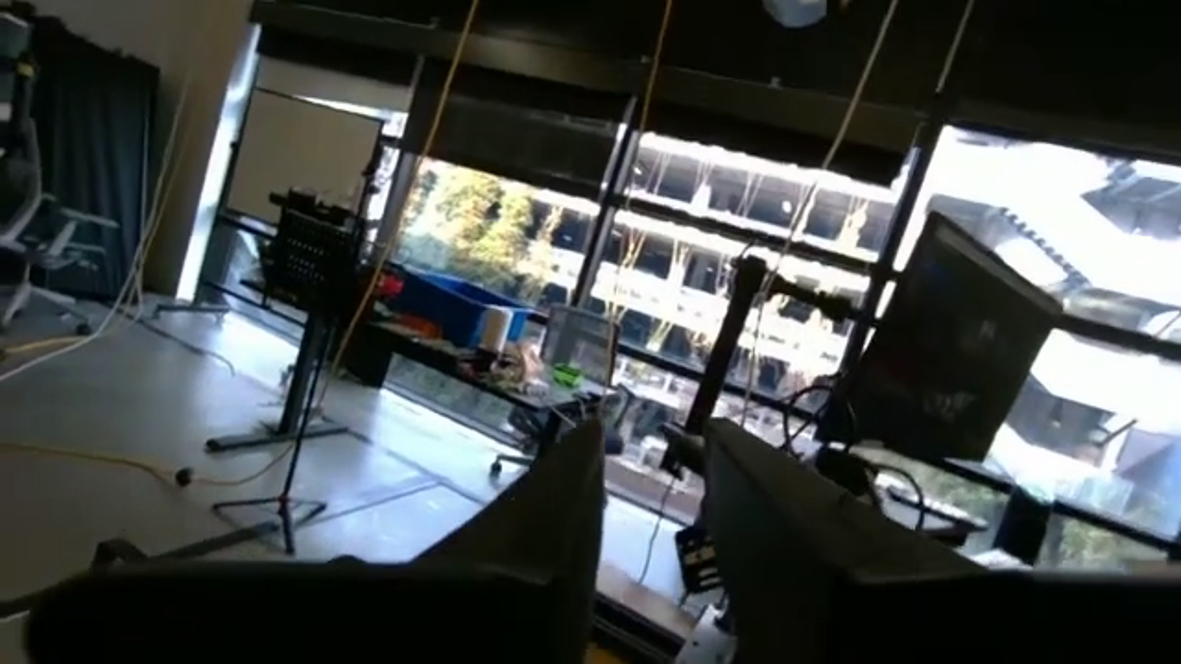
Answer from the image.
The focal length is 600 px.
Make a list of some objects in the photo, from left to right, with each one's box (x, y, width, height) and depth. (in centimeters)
1. office chair: [0, 15, 118, 319], 362.9 cm
2. black curtain: [33, 18, 126, 283], 390.2 cm
3. black light stand: [212, 208, 150, 347], 247.5 cm
4. white board: [227, 90, 155, 133], 437.7 cm
5. blue plastic bin: [388, 269, 143, 80], 255.3 cm
6. paper roll: [480, 306, 33, 48], 255.0 cm
7. office chair: [491, 306, 146, 170], 331.3 cm
8. green object: [552, 365, 29, 24], 264.1 cm
9. black monitor: [816, 212, 245, 249], 101.2 cm

